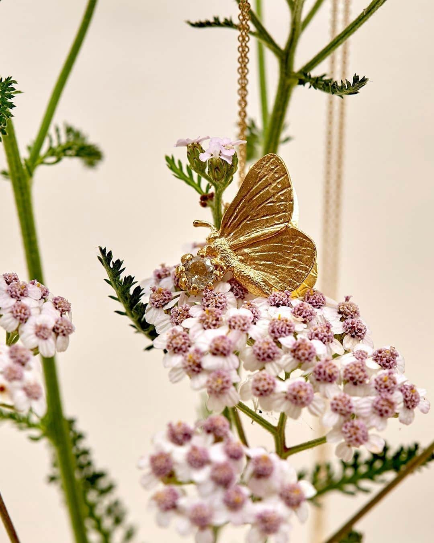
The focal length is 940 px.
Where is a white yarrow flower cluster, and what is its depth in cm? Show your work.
Position in the image: (283, 357)
Edge pixels: (148, 307), (428, 409)
Size in pixels = √((428 - 148)² + (409 - 307)²) = 298 px
Physical size ≈ 3.8 cm
Distance from the camera = focal length × physical size / size in pixels = 940 × 3.8 / 298 = 12.0 cm
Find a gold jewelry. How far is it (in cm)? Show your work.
Position in the image: (255, 239)
Edge pixels: (195, 294), (291, 184)
Size in pixels = √((291 - 195)² + (294 - 184)²) = 146 px
Physical size ≈ 2.0 cm
Distance from the camera = focal length × physical size / size in pixels = 940 × 2.0 / 146 = 12.9 cm
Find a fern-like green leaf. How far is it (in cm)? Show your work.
Position in the image: (126, 293)
Edge pixels: (101, 247), (151, 338)
Size in pixels = √((151 - 101)² + (338 - 247)²) = 104 px
Physical size ≈ 1.4 cm
Distance from the camera = focal length × physical size / size in pixels = 940 × 1.4 / 104 = 12.7 cm
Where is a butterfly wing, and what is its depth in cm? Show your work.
Position in the image: (260, 204)
Edge pixels: (234, 248), (283, 161)
Size in pixels = √((283 - 234)² + (248 - 161)²) = 100 px
Physical size ≈ 1.4 cm
Distance from the camera = focal length × physical size / size in pixels = 940 × 1.4 / 100 = 13.2 cm
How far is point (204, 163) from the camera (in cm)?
13.1
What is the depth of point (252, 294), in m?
0.133
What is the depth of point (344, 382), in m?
0.120
